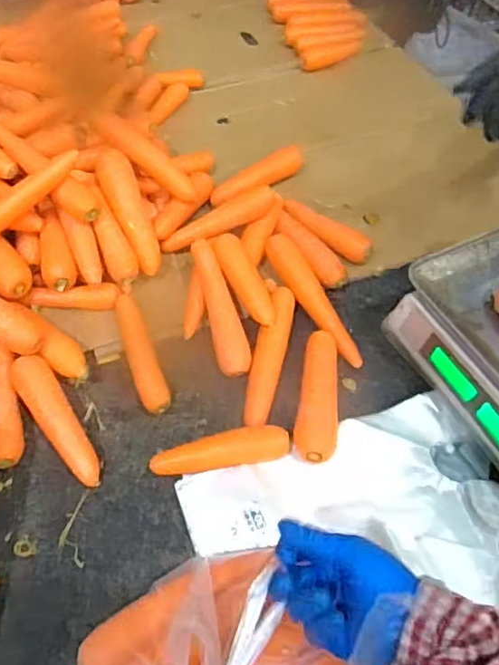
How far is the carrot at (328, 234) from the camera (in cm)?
72.0
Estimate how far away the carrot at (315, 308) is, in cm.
66.6
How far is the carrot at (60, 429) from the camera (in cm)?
59.1
